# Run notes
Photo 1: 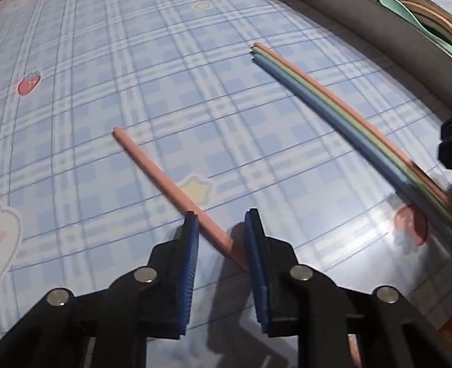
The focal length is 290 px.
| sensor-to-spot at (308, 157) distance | 15.3 cm |
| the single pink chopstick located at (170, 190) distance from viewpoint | 14.5 cm |
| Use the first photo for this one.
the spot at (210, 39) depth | 20.5 cm |
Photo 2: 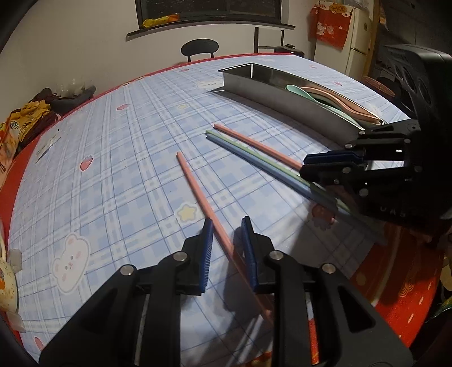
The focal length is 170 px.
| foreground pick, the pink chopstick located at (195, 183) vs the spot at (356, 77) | the pink chopstick located at (195, 183) |
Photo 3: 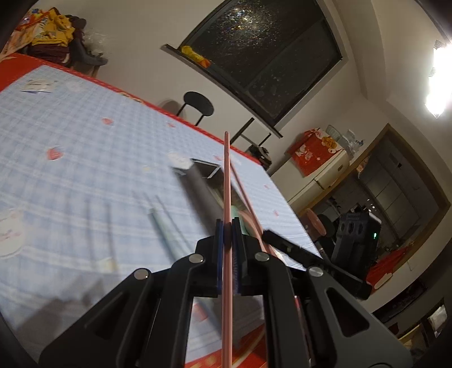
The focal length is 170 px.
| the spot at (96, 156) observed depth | 22.1 cm |
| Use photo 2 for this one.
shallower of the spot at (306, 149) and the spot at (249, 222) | the spot at (249, 222) |
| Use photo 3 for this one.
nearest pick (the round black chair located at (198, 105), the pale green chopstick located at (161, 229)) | the pale green chopstick |
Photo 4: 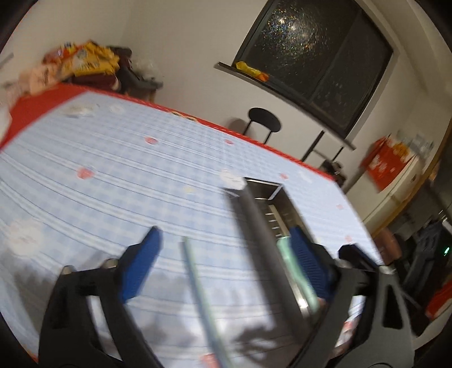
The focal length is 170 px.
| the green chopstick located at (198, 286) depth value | 17.1 cm |
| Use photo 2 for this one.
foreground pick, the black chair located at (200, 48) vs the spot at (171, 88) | the spot at (171, 88) |
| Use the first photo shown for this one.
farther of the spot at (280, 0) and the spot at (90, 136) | the spot at (280, 0) |
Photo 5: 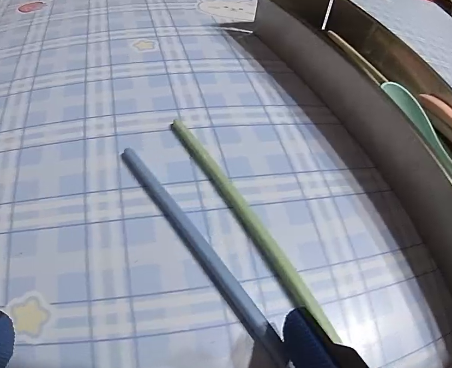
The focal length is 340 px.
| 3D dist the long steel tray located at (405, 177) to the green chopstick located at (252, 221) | 9.3 cm |
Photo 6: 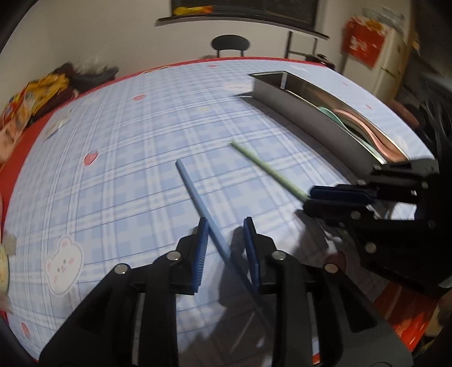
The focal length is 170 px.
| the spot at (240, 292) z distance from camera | 10.2 cm |
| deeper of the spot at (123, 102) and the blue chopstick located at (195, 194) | the spot at (123, 102) |
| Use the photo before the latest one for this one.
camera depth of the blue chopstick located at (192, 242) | 13.9 cm |
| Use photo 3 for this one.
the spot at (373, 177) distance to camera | 284.6 cm |
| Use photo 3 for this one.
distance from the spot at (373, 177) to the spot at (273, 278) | 430.8 cm |
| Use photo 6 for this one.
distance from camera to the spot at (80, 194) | 14.3 cm |
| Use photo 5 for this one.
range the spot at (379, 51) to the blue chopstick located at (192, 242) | 22.5 cm |
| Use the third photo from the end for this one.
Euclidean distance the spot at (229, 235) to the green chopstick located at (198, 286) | 9.6 cm |
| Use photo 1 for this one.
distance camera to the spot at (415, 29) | 15.3 cm |
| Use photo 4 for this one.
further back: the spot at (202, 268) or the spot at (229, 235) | the spot at (229, 235) |
